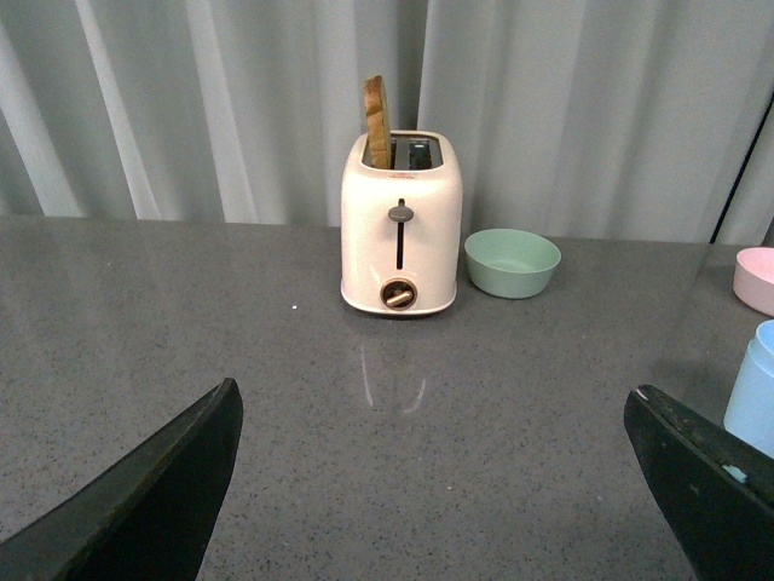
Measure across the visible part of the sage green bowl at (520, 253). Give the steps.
True span ≈ 11.4 cm
Opposite edges: (468, 263), (556, 263)
Span in pixels = 556 − 468 = 88 px
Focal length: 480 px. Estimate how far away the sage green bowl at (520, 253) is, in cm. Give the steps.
Distance = focal length × true span / span in pixels = 480 × 11.4 / 88 = 62.2 cm
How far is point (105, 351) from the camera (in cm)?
50.4
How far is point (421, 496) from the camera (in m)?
0.36
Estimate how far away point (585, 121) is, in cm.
66.6
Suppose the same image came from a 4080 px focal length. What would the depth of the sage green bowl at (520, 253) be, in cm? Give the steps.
Distance = focal length × true span / span in pixels = 4080 × 11.4 / 88 = 528.5 cm
